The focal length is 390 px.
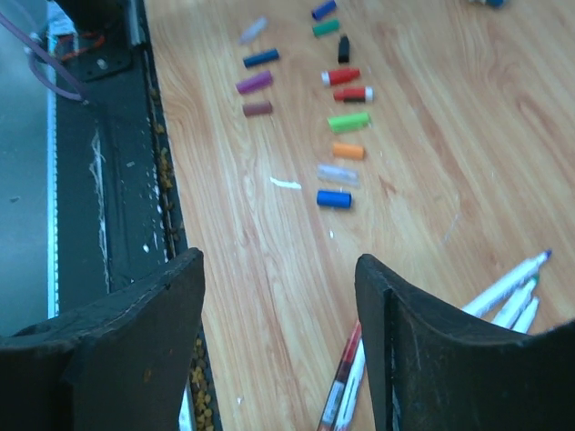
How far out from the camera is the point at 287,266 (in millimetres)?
361

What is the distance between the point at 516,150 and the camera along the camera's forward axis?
36.0 cm

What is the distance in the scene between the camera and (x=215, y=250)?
0.381 m

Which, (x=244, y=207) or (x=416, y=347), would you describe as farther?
(x=244, y=207)

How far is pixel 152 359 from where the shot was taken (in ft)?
0.309

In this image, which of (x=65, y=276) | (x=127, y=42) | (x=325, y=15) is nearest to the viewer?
(x=65, y=276)

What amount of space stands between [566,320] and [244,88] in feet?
1.240

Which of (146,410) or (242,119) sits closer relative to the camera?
(146,410)

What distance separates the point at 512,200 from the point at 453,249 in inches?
2.81

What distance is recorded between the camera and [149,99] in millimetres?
470

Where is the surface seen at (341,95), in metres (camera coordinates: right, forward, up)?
(0.057, 0.409, 0.126)

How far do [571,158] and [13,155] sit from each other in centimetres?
60.5

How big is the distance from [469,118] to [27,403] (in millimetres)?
411

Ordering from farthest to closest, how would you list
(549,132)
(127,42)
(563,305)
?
(127,42), (549,132), (563,305)

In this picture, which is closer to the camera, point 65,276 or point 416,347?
point 416,347

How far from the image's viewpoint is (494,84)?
0.391 metres

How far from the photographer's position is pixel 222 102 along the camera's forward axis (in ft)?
1.464

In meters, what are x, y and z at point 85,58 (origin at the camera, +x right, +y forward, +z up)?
(-0.260, 0.504, 0.203)

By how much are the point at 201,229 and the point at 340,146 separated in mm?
161

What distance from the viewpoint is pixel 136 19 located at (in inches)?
20.46

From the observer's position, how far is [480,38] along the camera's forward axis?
0.414 meters

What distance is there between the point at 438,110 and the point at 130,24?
16.14 inches

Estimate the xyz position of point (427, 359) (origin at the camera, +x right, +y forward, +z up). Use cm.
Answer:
(2.5, 6.8, -2.5)
